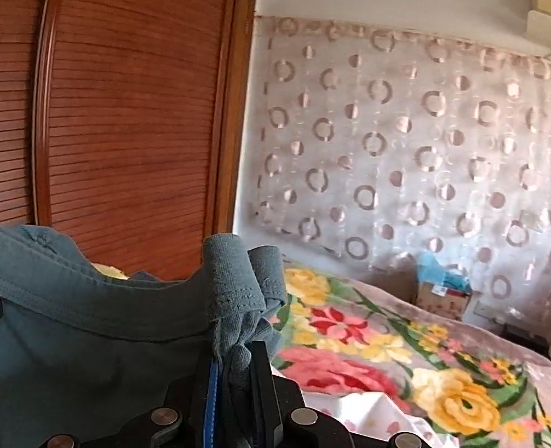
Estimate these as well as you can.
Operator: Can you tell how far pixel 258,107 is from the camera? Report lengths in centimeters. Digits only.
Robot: 216.3
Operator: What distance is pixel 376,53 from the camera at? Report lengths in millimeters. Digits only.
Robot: 1762
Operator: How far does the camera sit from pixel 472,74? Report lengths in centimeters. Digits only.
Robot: 153.7
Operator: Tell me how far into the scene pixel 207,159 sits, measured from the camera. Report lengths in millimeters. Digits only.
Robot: 1220
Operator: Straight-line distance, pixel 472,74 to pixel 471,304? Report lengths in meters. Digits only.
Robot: 1.232
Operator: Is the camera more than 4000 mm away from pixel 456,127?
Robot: No
